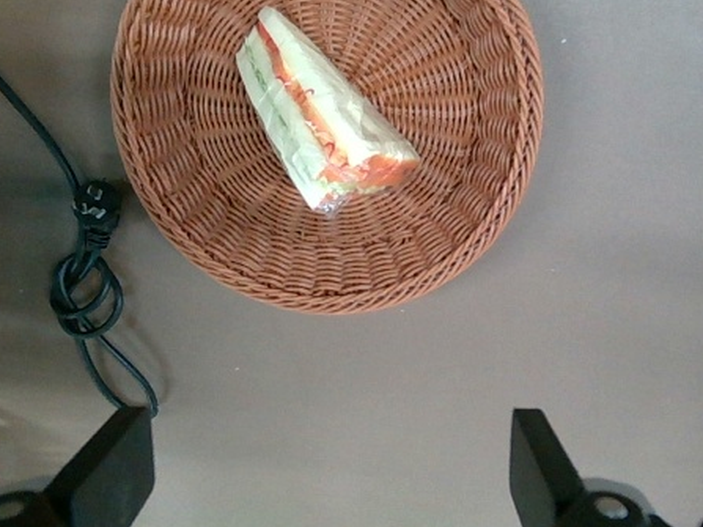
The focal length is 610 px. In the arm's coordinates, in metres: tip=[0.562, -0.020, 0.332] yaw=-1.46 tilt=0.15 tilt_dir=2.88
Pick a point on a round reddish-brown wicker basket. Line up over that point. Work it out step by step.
Round reddish-brown wicker basket: at (480, 43)
Where the gripper would land: (387, 160)
Offset right in the image ≈ 0.066 m
Offset up in the image ≈ 0.088 m
Image right, in the arm's axes = (cos(yaw), sin(yaw)) = (cos(-1.46), sin(-1.46)) = (0.111, -0.994)
Image up, in the arm's axes = (-sin(yaw), cos(yaw)) = (0.994, 0.111)
Move = offset right × image right + offset up × image up = 0.066 × (0.111, -0.994) + 0.088 × (0.994, 0.111) = (0.095, -0.056) m
Goal = tip + move = (0.562, -0.020) + (0.095, -0.056) = (0.657, -0.076) m
Length of the move = √(0.095² + (-0.056)²) = 0.110 m
Lined up before moving (within 0.02 m)? 0.110 ≥ 0.02, so no
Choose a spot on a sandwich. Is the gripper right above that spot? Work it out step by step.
Sandwich: at (321, 126)
Where the gripper would land: (387, 160)
Offset right in the image ≈ -0.034 m
Offset up in the image ≈ 0.044 m
Image right, in the arm's axes = (cos(yaw), sin(yaw)) = (cos(-1.46), sin(-1.46)) = (0.111, -0.994)
Image up, in the arm's axes = (-sin(yaw), cos(yaw)) = (0.994, 0.111)
Move = offset right × image right + offset up × image up = -0.034 × (0.111, -0.994) + 0.044 × (0.994, 0.111) = (0.040, 0.039) m
Goal = tip + move = (0.562, -0.020) + (0.040, 0.039) = (0.602, 0.019) m
Length of the move = √(0.040² + 0.039²) = 0.056 m
Lined up (within 0.02 m)? 0.056 ≥ 0.02, so no
